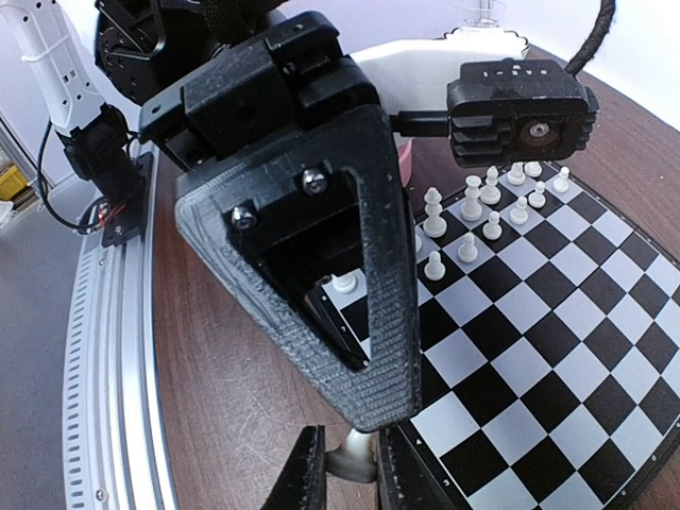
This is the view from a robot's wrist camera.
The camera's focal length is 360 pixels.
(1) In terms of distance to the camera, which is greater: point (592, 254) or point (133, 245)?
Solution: point (133, 245)
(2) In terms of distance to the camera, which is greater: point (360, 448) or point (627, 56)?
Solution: point (627, 56)
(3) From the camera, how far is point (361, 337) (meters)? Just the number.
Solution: 0.249
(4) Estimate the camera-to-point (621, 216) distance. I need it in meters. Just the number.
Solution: 0.264
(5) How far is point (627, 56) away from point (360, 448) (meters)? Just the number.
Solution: 0.648
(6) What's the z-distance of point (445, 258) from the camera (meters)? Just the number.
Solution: 0.276
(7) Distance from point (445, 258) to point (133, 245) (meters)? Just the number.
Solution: 0.357
